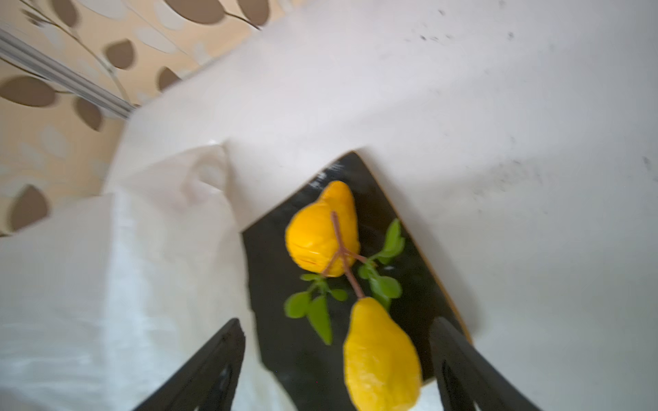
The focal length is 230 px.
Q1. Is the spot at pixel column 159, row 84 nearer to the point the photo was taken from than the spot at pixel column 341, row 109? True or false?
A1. False

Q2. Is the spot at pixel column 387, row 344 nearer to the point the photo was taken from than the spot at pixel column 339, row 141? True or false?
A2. True

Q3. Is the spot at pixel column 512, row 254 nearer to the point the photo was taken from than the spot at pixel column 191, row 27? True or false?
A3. True

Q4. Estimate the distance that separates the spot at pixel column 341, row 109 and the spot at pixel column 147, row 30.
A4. Approx. 47 cm

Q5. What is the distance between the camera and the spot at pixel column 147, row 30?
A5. Approx. 47 cm

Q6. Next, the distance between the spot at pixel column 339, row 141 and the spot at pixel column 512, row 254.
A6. Approx. 20 cm

